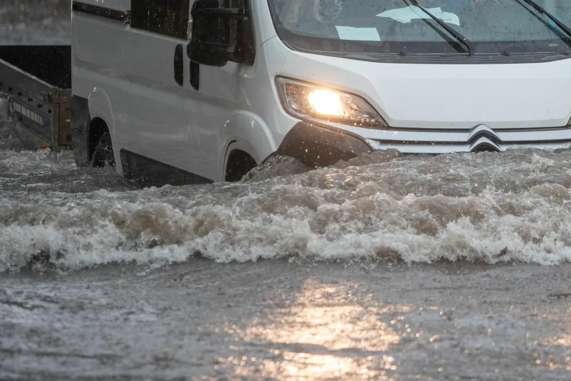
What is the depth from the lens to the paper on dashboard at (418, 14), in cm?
1582.0
